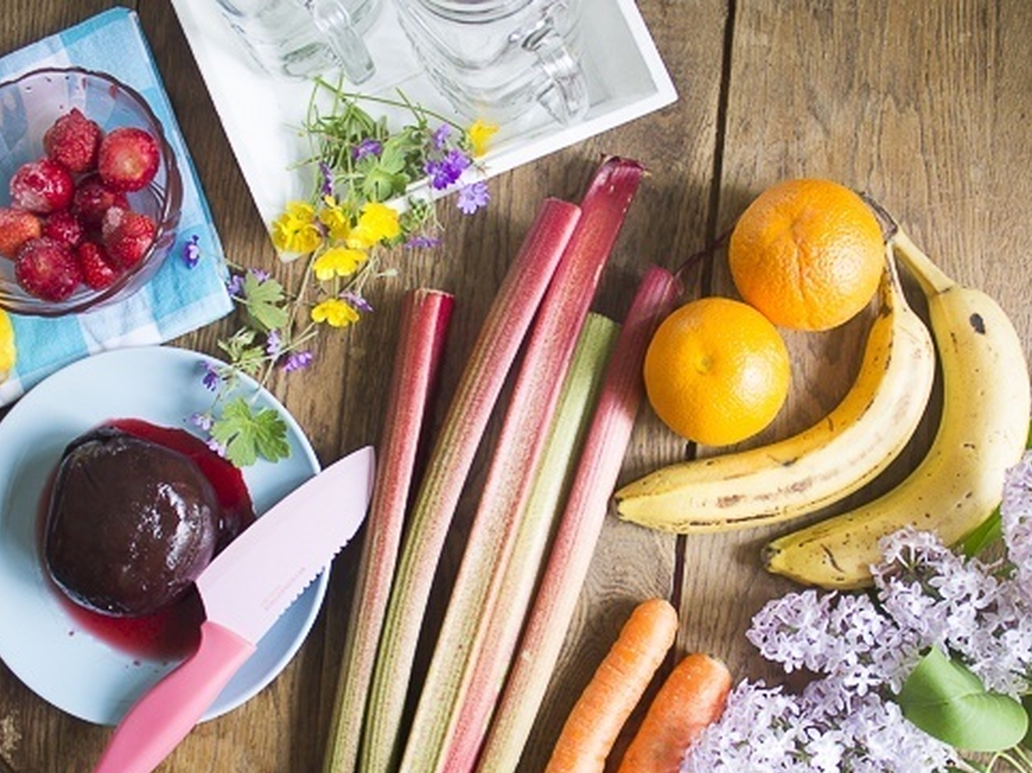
range to the carrot located at (599, 722) (centimetres) = 95.8
camera depth of the banana located at (951, 453) (centimetres) = 95.0
depth reading for the white plate located at (22, 509) (centimetres) = 96.0
